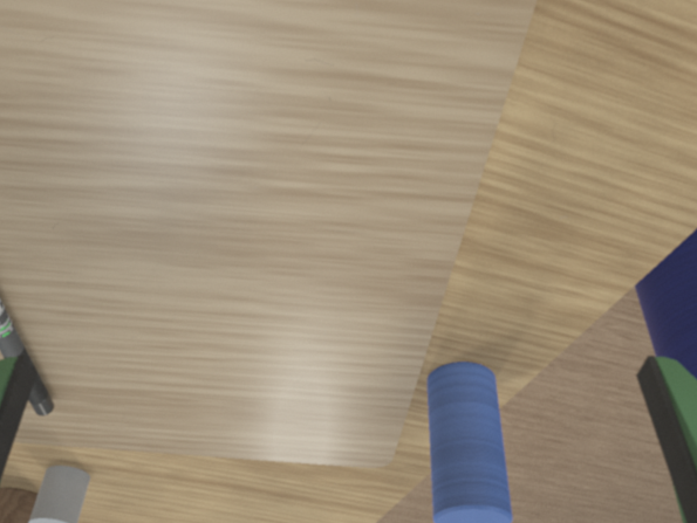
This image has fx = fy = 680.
Query: Checking: how far is the cylinder near <466, 451> from my camera right now?
Result: About 11.4 in.
Query: How far does the pen near <0, 324> lie from the point of view of this shot?
Result: About 11.5 in.
Query: Along the viewing direction, how far away is pixel <639, 311>?
Result: About 63.7 in.
Query: If you stretched a string from the pen near <0, 324> straight to pixel <670, 342>, how long would it be?
Result: About 14.7 in.
